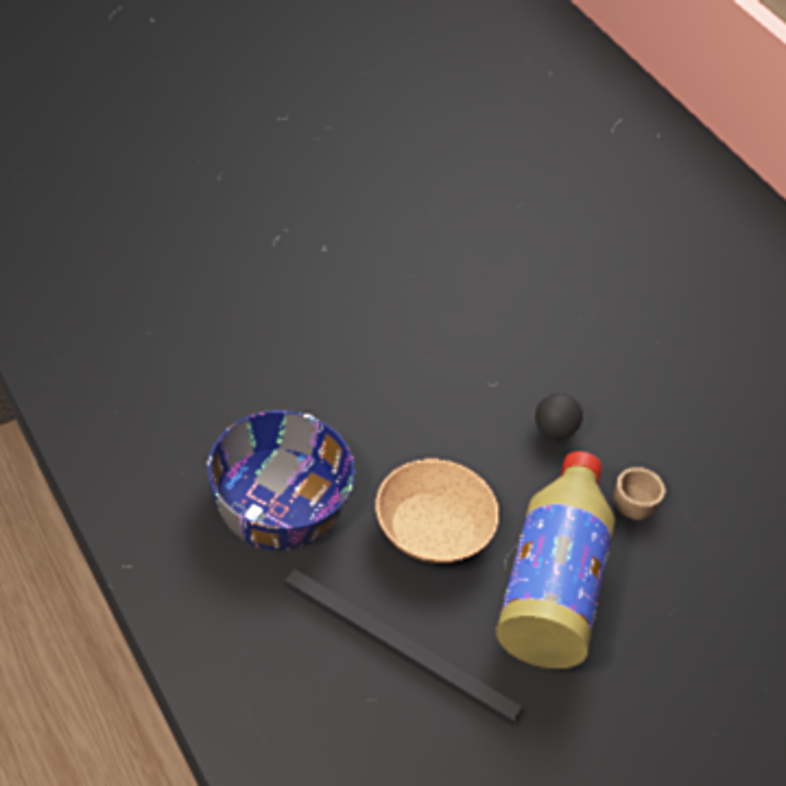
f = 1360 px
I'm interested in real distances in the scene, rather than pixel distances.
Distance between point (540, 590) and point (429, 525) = 13.2 cm
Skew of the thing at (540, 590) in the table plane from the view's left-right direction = 75°
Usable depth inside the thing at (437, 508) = 2.5 cm
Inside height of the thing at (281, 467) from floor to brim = 4.0 cm
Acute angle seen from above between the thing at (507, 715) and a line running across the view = 32°
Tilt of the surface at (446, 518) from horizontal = 0°
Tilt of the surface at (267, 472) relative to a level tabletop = 0°
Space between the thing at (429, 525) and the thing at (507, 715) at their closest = 5.7 cm
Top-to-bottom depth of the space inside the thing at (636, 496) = 1.8 cm
